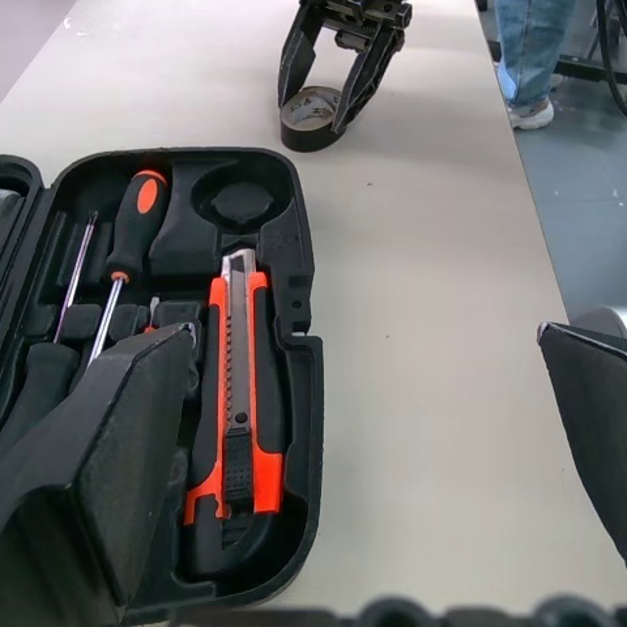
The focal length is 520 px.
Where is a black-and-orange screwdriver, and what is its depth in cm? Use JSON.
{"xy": [145, 201], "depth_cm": 28.6}
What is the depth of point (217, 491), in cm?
19.8
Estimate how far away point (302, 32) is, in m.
0.35
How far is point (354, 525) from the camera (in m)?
0.21
